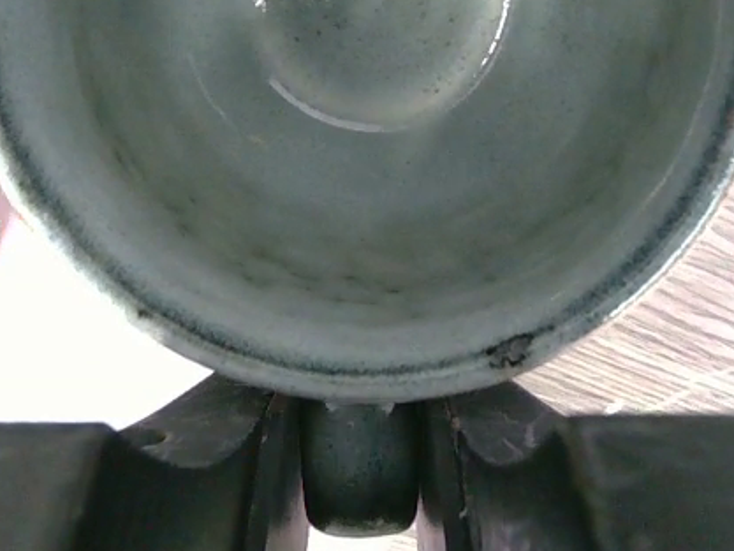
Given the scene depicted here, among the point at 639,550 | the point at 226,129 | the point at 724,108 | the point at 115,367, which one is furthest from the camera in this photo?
the point at 115,367

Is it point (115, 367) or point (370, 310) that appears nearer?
point (370, 310)

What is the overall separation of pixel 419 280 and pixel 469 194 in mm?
17

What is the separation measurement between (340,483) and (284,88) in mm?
62

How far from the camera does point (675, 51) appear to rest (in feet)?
0.260

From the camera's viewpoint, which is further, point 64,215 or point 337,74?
point 337,74

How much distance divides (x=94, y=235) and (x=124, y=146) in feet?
0.053

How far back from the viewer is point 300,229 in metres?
0.097

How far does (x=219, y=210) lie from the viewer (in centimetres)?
9.3

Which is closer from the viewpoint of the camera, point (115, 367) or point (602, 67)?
point (602, 67)

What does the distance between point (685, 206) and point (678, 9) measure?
25 millimetres

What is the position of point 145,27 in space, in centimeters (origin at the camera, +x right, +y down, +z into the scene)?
(-3.0, -3.4, 9.2)

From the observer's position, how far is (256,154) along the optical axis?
0.336 ft

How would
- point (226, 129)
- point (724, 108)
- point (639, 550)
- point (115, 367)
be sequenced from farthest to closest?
point (115, 367), point (226, 129), point (724, 108), point (639, 550)

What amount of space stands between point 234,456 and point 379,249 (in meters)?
0.039

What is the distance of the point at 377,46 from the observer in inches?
4.43

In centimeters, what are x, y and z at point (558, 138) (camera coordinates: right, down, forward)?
(2.7, -1.9, 9.5)

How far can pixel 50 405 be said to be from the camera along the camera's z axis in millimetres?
188

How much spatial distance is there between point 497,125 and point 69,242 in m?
0.063

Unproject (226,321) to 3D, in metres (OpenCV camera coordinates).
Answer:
(-0.016, 0.005, 0.079)

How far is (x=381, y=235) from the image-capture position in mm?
99

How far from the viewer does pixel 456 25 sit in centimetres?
11.0

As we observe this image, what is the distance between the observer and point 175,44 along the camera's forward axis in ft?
0.319
